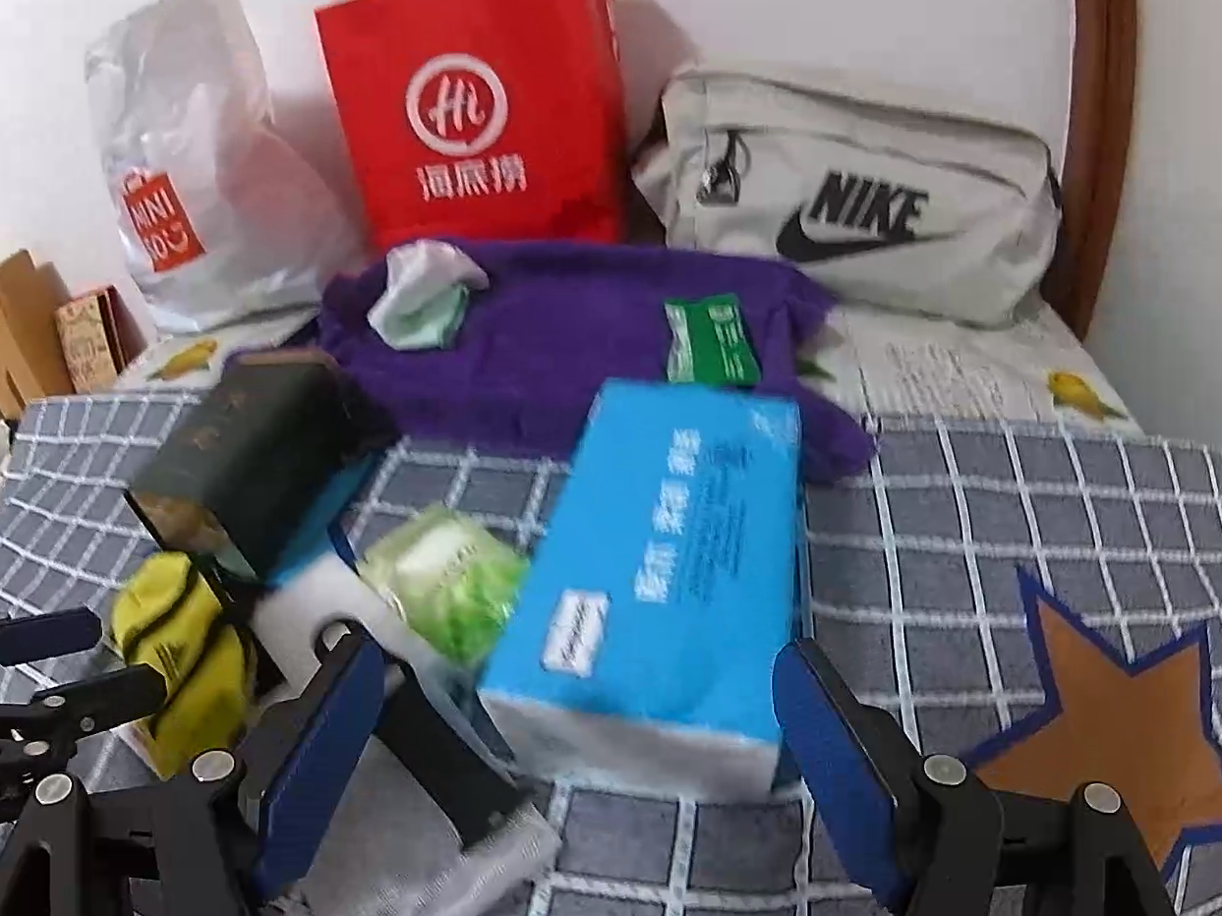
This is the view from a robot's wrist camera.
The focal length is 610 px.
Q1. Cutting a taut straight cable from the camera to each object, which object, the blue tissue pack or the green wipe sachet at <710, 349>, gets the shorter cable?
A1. the blue tissue pack

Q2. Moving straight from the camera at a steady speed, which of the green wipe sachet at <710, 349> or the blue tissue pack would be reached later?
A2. the green wipe sachet

